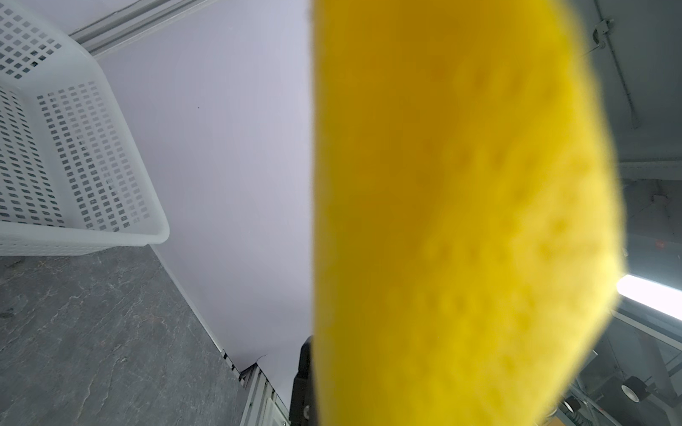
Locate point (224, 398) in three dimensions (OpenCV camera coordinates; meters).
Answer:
(-0.214, 0.321, 0.573)

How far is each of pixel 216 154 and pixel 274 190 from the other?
5.60 inches

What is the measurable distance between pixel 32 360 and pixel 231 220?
37.0cm

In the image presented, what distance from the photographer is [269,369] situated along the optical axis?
29.56 inches

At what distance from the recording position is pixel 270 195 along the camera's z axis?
67.7 centimetres

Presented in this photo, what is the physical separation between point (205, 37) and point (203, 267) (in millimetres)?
463

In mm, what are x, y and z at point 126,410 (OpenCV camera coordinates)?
(-268, 231, 400)

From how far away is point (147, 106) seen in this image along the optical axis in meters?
0.62

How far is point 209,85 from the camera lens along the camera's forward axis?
0.62m

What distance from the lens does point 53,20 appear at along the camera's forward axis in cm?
53.0

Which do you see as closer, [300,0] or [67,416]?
[67,416]

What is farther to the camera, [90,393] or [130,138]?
[130,138]

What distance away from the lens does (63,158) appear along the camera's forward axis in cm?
47.1

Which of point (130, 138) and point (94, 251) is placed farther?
point (130, 138)

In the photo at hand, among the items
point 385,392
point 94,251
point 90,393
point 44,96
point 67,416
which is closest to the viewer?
point 385,392

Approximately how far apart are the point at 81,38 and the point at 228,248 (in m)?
0.46

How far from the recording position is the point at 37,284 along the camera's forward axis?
37.7cm

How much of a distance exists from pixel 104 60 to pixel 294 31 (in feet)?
1.24

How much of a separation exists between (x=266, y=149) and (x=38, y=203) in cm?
35.8

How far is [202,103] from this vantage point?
2.065ft

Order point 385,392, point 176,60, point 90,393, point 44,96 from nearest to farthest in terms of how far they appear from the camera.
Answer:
point 385,392, point 90,393, point 44,96, point 176,60

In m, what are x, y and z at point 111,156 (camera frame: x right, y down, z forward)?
(-0.361, -0.085, 0.485)

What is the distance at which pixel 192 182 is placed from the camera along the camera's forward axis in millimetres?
653
